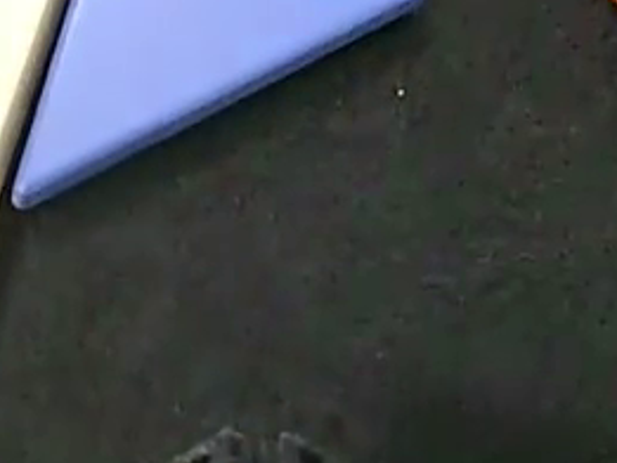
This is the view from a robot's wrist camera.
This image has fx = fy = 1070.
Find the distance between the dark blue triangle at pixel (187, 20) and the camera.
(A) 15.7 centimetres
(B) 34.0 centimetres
A
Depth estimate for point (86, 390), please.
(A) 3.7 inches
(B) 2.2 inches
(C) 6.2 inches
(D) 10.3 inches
C
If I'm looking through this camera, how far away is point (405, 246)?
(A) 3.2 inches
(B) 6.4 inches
B
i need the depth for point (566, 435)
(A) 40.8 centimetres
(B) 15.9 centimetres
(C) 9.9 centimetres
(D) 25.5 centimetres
B
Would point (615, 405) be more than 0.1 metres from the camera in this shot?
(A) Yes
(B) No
A
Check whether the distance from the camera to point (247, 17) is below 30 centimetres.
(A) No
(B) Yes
B
